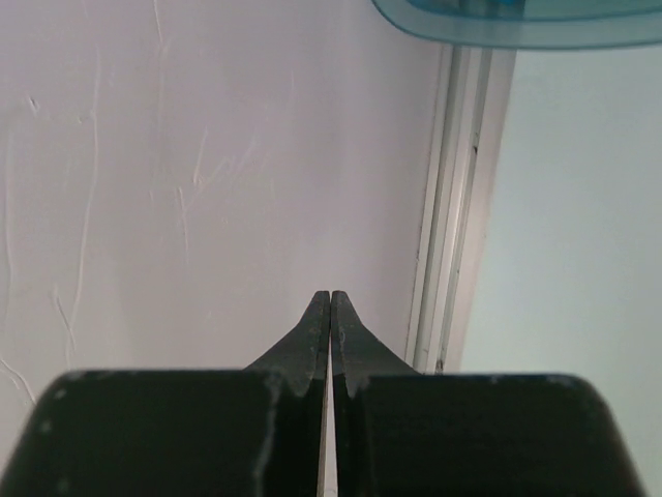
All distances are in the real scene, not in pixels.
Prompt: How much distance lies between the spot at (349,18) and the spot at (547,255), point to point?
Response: The spot at (547,255) lies at a distance from the spot at (349,18) of about 8.6 inches.

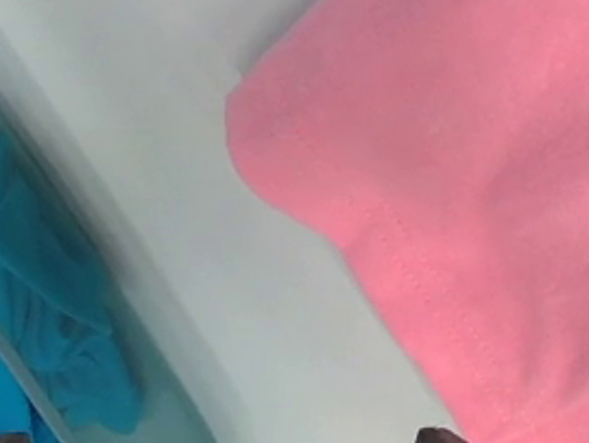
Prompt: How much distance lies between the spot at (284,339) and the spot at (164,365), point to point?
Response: The spot at (164,365) lies at a distance from the spot at (284,339) of about 2.4 inches.

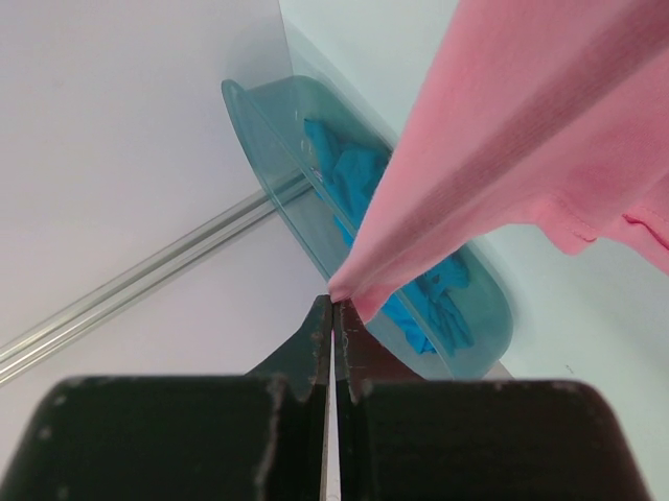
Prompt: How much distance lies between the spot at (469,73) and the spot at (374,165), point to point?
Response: The spot at (374,165) lies at a distance from the spot at (469,73) of about 7.3 inches.

